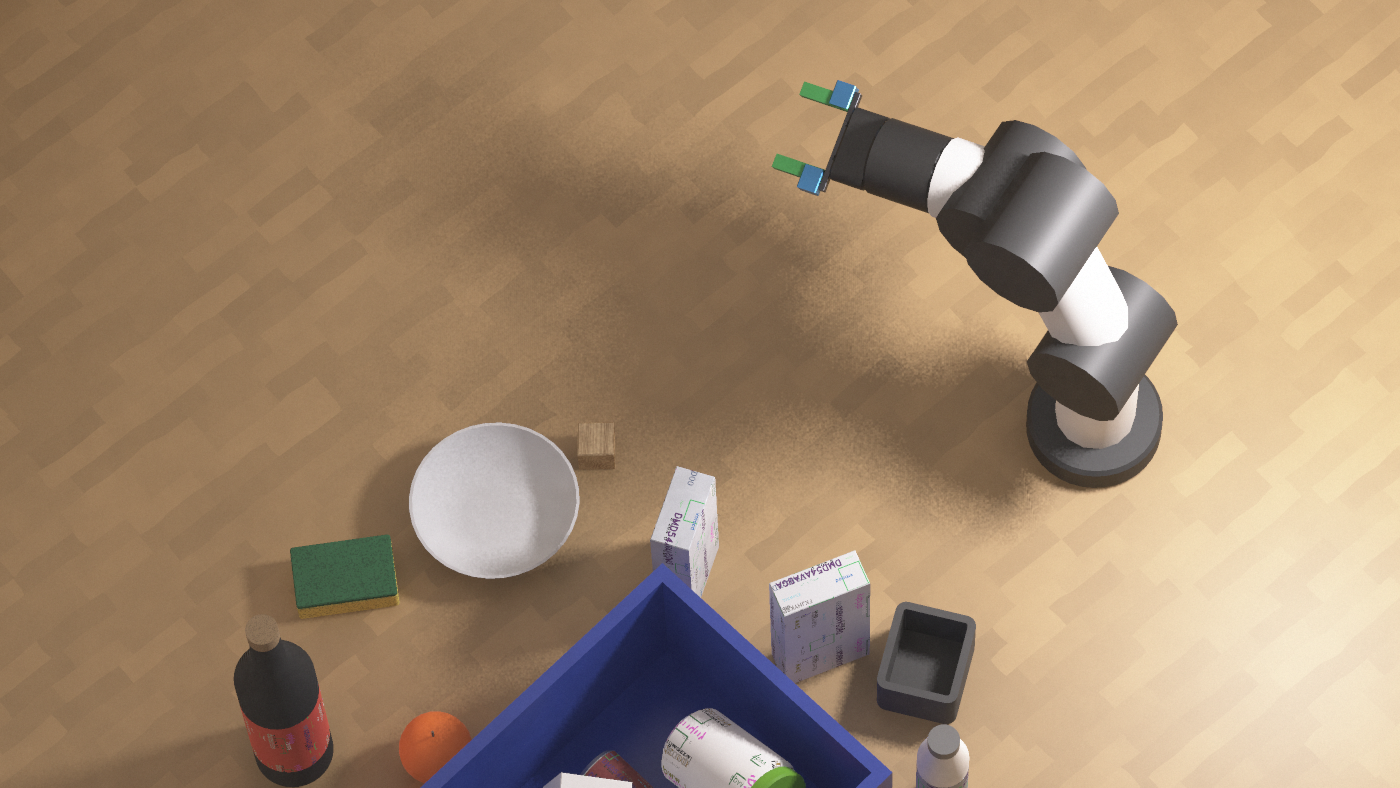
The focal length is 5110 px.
the surface at 585,739 observed depth	16.1 feet
the bin at 926,662 ↔ the surface at 1095,37 distance	2.3 feet
the surface at 27,781 camera range	16.1 feet
depth of the bin at 926,662	16.2 feet
the bottle at 282,707 depth	15.5 feet
straight-line distance the surface at 418,473 to the sponge at 344,576	0.4 feet
sensor-to-surface at 865,380 distance	16.6 feet
